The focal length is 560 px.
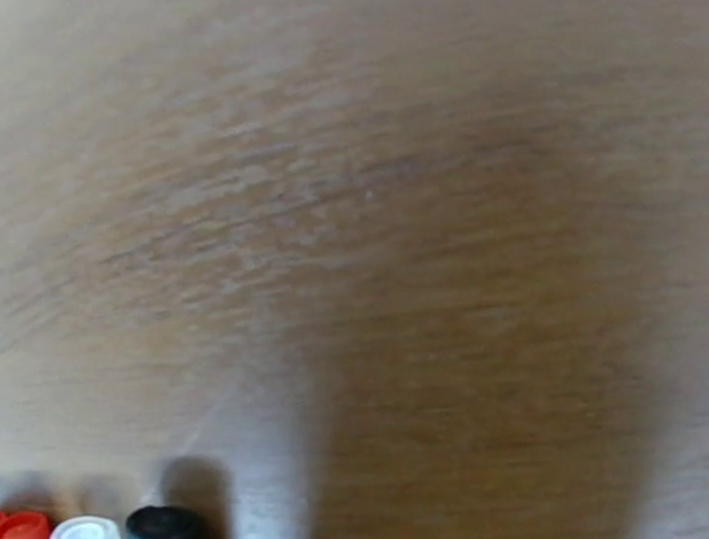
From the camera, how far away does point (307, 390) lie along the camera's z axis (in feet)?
0.29

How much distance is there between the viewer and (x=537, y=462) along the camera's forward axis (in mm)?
78

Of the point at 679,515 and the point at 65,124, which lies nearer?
the point at 679,515

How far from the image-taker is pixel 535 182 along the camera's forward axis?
75 millimetres

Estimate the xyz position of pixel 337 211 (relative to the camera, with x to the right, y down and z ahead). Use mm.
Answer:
(-2, -9, 83)

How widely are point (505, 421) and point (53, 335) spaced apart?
0.09 meters

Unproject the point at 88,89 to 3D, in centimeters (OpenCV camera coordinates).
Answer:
(-4.9, -3.5, 9.3)

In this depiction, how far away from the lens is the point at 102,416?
0.328ft

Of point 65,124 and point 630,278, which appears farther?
point 65,124

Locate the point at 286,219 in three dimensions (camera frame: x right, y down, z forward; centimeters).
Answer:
(-1.0, -0.8, 8.5)

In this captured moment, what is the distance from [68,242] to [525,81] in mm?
85

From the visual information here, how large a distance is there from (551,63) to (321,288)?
4.8cm

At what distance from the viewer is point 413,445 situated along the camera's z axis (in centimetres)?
8.4

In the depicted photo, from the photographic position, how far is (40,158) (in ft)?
0.32

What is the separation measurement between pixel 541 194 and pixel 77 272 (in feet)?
0.27

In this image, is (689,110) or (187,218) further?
(187,218)

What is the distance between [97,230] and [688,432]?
0.349ft

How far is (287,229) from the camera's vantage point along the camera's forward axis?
0.09 metres

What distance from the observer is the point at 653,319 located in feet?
0.23

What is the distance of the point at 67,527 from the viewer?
0.328ft
